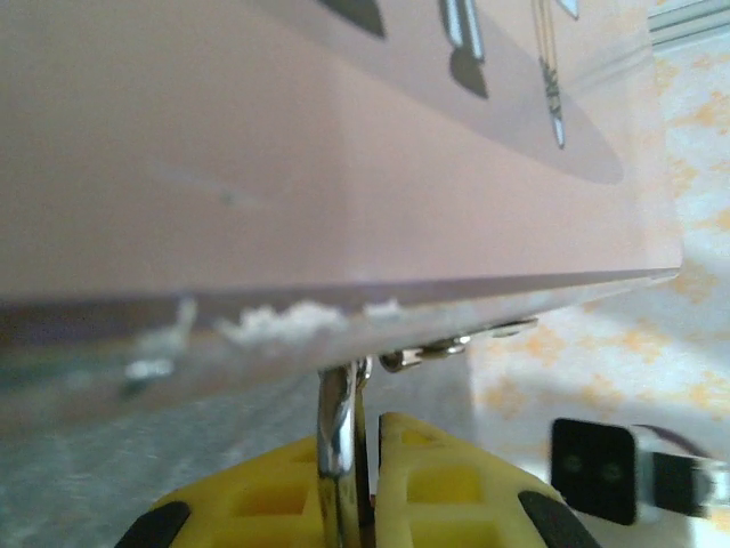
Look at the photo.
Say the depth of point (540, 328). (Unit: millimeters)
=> 636 mm.
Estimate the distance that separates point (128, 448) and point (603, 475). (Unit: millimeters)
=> 199 mm.
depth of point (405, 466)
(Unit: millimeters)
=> 71 mm.
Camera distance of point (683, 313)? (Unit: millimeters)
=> 569 mm.
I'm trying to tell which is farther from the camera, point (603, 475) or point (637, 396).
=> Point (637, 396).
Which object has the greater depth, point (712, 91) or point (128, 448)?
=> Point (712, 91).
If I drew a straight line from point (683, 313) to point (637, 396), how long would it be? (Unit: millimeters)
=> 122 mm.
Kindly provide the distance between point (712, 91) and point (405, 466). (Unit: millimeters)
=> 736 mm.
